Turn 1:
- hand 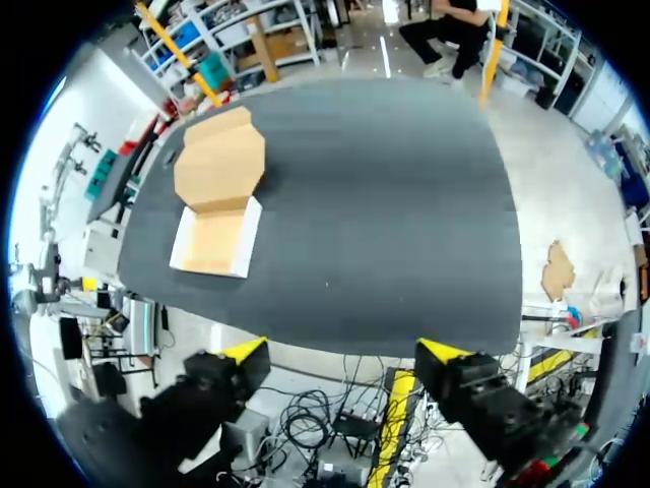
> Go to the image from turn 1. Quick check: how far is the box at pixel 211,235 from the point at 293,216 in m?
0.192 meters
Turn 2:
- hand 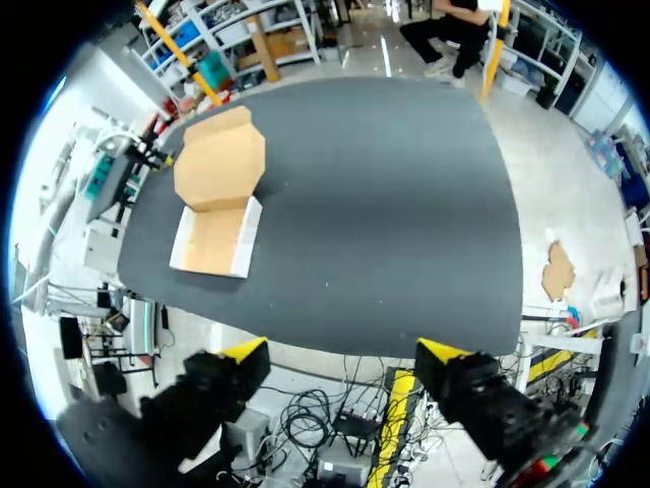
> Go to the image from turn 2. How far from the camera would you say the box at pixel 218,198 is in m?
0.360 meters
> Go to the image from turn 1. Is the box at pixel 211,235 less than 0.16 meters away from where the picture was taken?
no
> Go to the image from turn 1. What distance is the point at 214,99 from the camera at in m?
0.830 meters
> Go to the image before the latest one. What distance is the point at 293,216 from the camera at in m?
0.371 meters
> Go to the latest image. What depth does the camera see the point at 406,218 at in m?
0.335 meters
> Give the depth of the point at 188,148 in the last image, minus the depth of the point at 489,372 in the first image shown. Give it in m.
0.269 meters
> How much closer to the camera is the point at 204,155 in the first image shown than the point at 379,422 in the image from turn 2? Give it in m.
0.476 meters
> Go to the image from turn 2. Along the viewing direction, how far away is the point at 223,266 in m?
0.370 meters
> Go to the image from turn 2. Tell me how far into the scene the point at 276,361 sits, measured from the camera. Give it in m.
1.034 meters
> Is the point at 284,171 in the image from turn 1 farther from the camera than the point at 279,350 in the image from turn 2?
no
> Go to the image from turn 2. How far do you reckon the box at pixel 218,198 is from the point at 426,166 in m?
0.407 meters
